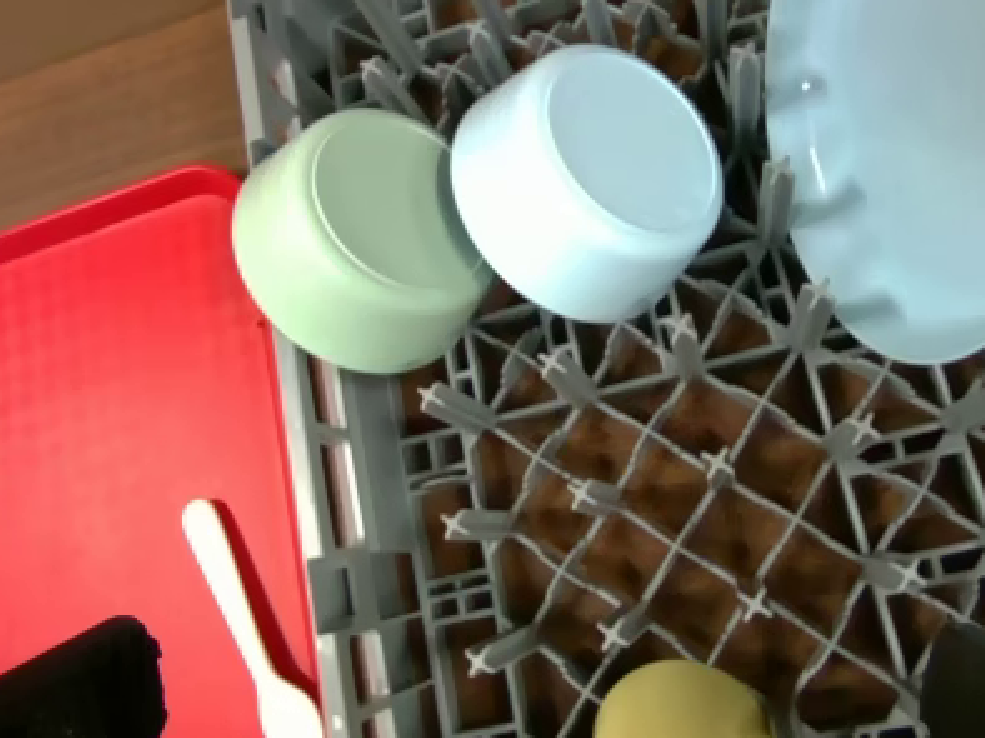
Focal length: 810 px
* **end effector lateral offset to the small bowl at <588, 186>:** 17 mm right
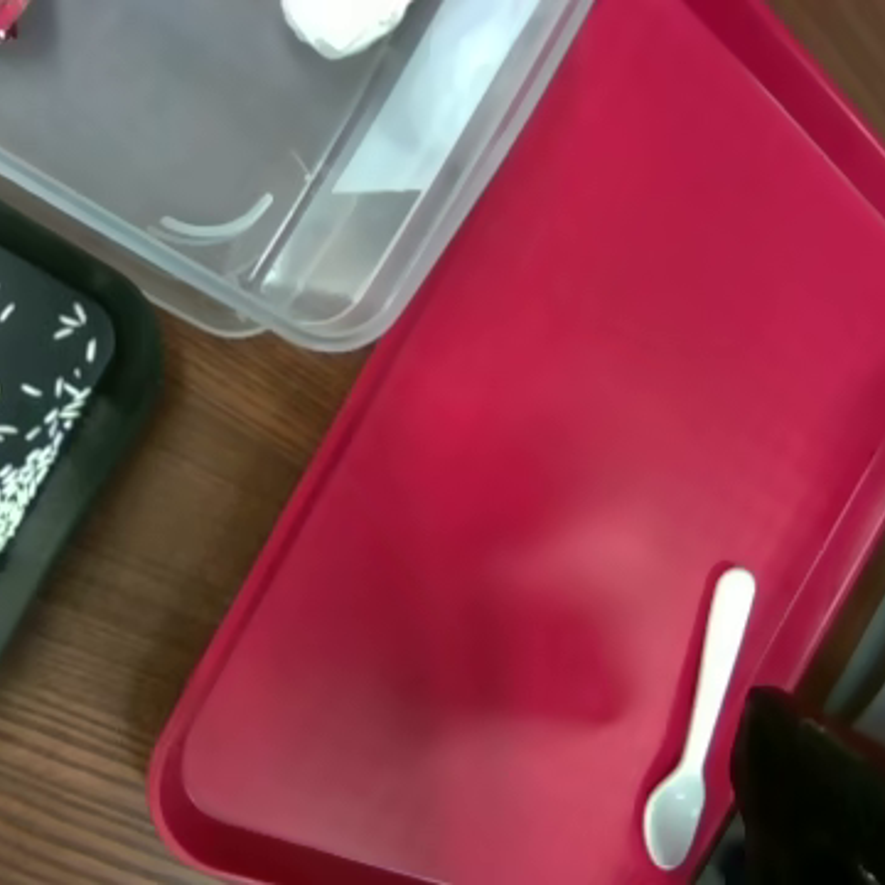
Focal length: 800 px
* **end effector lateral offset to the spoon:** 165 mm right
